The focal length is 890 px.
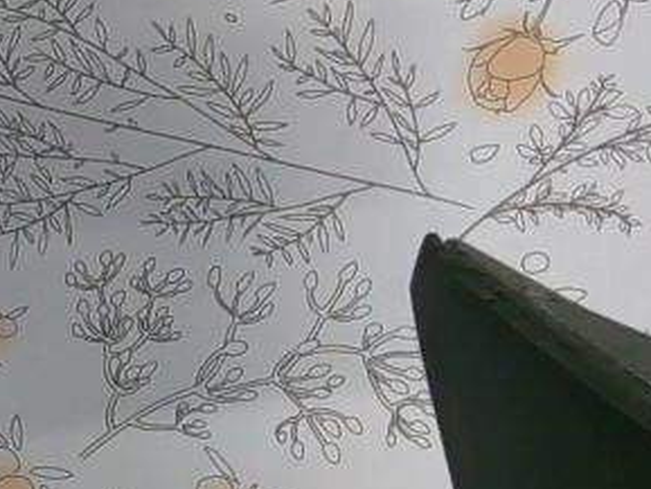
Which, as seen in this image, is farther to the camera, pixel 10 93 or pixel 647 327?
pixel 647 327

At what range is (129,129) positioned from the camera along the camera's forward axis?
0.667 feet

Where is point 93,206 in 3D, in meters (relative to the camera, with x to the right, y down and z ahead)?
(-0.056, -0.009, 0.208)

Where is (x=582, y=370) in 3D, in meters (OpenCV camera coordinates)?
(0.026, 0.013, 0.097)

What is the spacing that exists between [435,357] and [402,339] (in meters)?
0.078

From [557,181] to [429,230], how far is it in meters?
0.032

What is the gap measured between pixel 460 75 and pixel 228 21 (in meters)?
0.055

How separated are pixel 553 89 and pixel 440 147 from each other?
0.093 feet

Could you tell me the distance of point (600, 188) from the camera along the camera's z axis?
219 mm

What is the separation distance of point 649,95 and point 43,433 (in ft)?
0.553

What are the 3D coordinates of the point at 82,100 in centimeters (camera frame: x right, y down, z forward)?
(-5.7, -3.4, 20.0)

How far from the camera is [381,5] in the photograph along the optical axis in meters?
0.201

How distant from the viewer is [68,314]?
0.709 ft

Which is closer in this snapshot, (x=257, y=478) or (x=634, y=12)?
(x=634, y=12)

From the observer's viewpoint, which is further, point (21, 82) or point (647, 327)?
point (647, 327)

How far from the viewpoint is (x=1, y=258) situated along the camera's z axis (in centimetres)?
21.0

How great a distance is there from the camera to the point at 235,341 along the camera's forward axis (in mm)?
222

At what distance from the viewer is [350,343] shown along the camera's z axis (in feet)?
0.740

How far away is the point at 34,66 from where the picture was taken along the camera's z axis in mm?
196

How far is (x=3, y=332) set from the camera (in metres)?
0.216

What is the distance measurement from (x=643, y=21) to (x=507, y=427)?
0.126 metres
